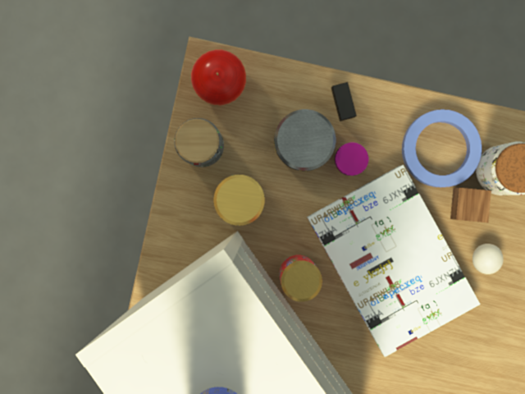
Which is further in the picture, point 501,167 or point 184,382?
point 501,167

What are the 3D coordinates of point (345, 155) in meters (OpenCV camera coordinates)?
(0.116, -0.058, 1.391)

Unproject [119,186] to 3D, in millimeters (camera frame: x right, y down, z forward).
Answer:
(-337, -24, 2359)

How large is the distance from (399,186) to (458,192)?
0.082m

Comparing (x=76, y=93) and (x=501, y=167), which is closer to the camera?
(x=501, y=167)

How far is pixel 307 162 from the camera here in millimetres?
1380

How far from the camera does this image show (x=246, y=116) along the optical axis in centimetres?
141.5

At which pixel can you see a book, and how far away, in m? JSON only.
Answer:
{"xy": [393, 260], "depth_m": 1.379}

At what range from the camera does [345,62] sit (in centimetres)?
235.9

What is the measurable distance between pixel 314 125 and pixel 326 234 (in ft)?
0.496

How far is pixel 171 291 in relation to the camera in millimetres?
912

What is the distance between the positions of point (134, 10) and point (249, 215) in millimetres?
1197

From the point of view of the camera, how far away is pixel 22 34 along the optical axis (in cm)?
235.9

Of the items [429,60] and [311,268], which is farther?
[429,60]

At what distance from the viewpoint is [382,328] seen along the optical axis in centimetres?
137.9

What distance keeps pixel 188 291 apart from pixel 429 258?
21.80 inches

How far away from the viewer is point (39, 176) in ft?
7.740

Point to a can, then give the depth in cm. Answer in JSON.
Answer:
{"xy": [304, 139], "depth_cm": 138.0}

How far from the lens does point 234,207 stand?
129.3 centimetres
